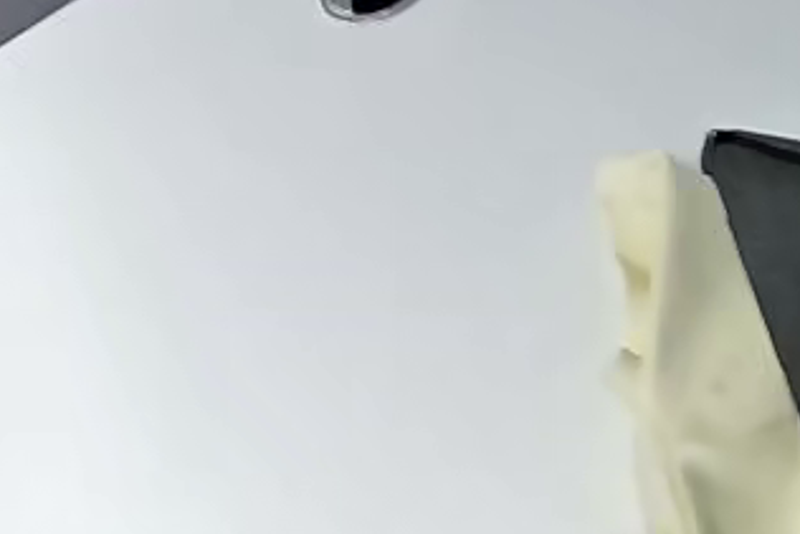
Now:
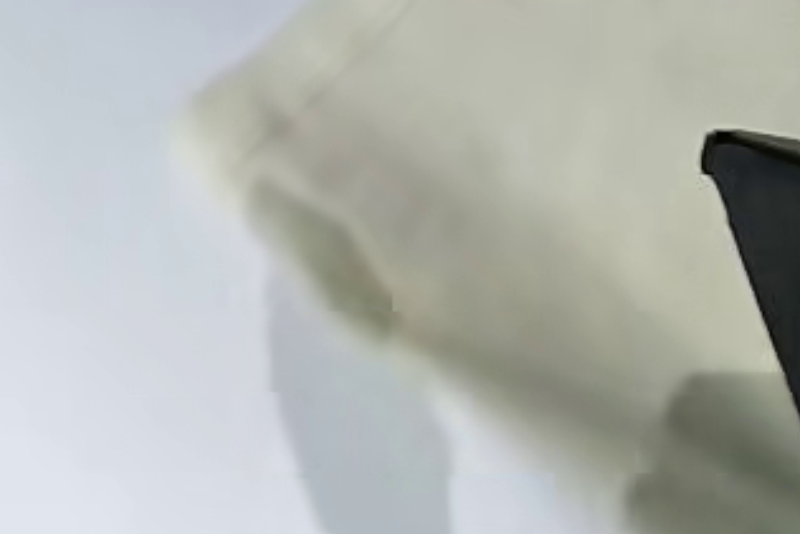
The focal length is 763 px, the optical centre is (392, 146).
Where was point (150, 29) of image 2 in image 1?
[269, 125]
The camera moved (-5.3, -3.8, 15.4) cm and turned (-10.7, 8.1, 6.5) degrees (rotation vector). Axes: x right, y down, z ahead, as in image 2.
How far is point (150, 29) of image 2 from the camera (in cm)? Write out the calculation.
In image 1: (269, 125)
Lens distortion: small
Without the rotation = (269, 125) rotated by (10.7, -8.1, -6.5) degrees = (141, -2)
Disparity in y = -2 - 29 = -31 px
Pixels from centre = -2 - 146 = -148 px
Depth = (focal length × move down - pixels from centre × move ahead) / disparity = (763 × (-3.8) - (-148) × 15.4) / (-31) = (-2899.4 - (-2279.2)) / (-31) = -620.2 / (-31) = 20.0 cm
